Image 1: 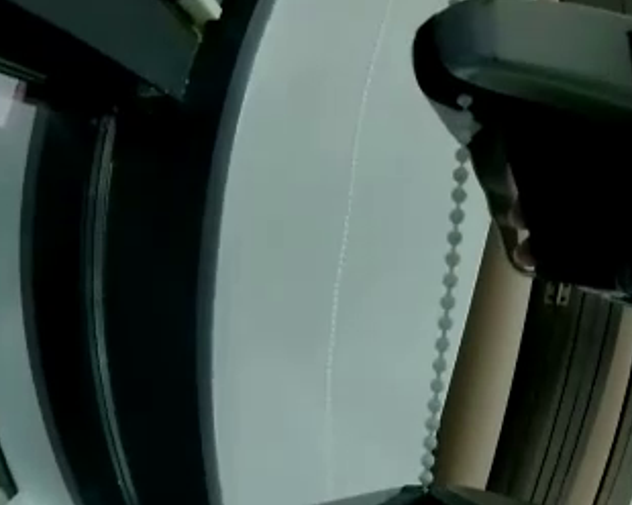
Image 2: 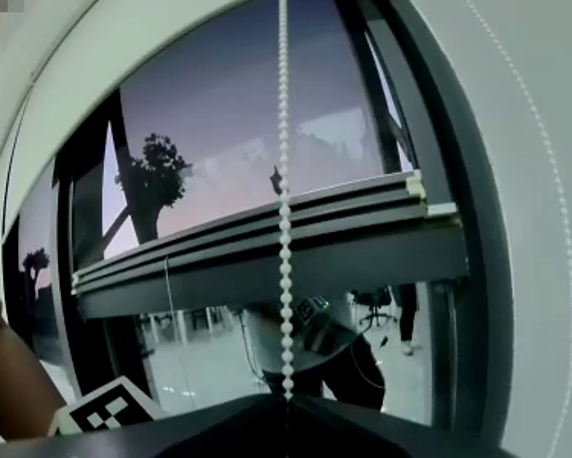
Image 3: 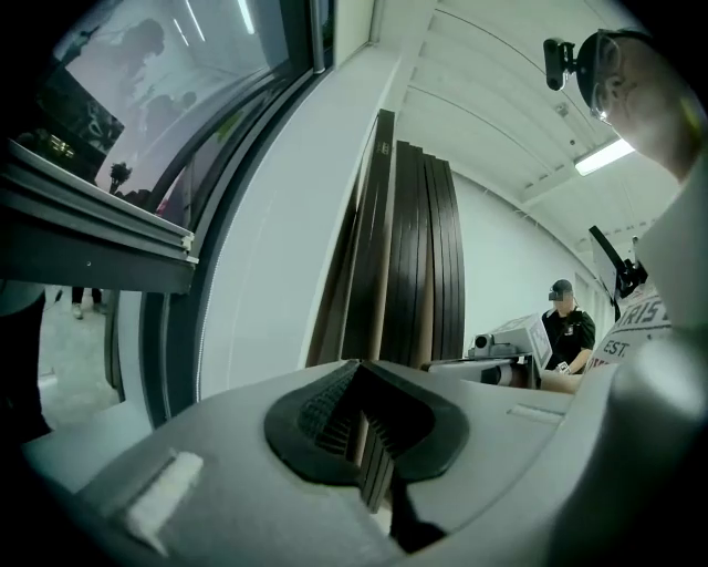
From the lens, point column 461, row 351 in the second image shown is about 246 millimetres away.
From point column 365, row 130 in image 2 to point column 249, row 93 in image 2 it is 220 millimetres.
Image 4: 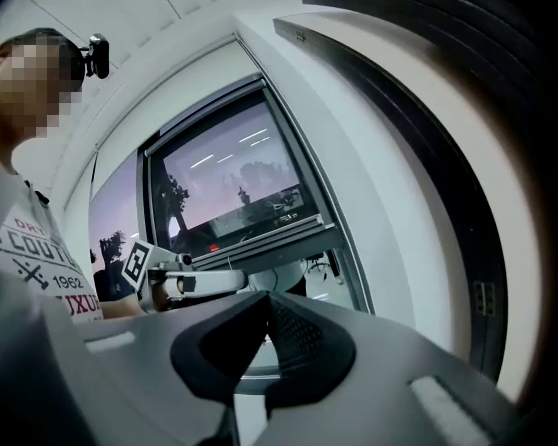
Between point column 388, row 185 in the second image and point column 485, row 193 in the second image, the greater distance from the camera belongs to point column 388, row 185 in the second image.
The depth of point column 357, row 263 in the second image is 272 millimetres.
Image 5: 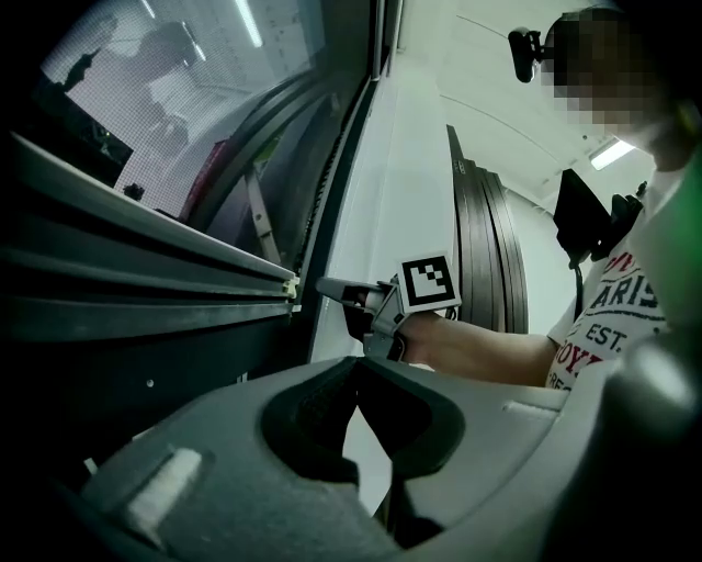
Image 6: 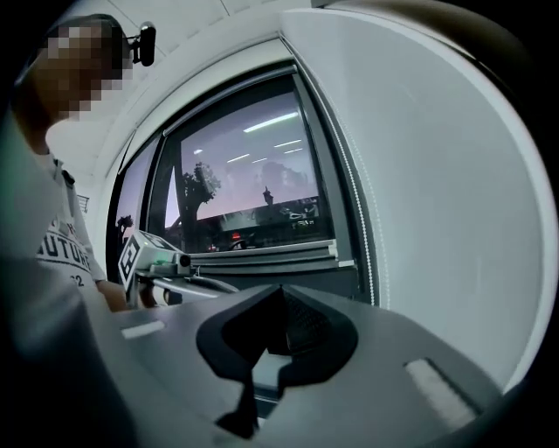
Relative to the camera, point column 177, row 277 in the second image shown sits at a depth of 359 millimetres.
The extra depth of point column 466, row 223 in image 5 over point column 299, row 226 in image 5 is 128 millimetres.
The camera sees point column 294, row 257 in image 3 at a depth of 336 millimetres.
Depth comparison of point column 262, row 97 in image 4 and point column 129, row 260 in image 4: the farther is point column 262, row 97 in image 4.
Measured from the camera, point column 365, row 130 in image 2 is 309 millimetres away.
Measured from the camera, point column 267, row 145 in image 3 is 337 millimetres away.
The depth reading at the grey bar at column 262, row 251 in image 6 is 322 millimetres.
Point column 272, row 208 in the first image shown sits 293 millimetres from the camera.
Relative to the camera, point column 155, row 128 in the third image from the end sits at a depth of 647 millimetres.
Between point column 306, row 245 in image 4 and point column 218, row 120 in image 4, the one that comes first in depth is point column 306, row 245 in image 4.
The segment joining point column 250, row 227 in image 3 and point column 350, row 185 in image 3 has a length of 253 millimetres.
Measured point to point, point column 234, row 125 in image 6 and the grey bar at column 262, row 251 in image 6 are 514 millimetres apart.
